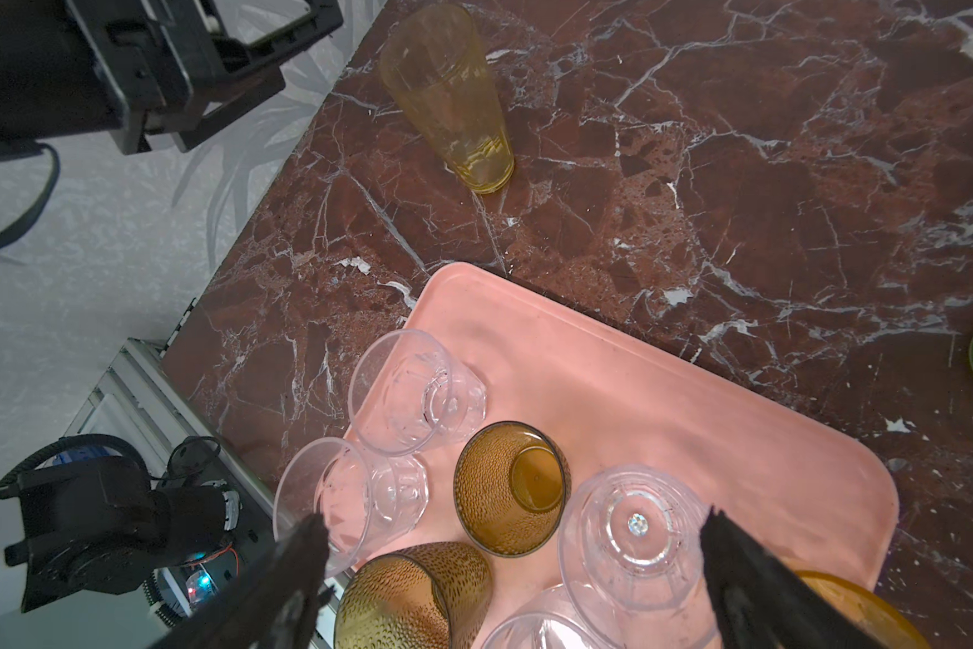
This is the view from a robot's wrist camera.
Input: Tell me the along-axis distance from the gripper's tips to the pink tray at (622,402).
Output: Around 179 millimeters
Input: Is the pink tray on the gripper's right or left side?
Output: Right
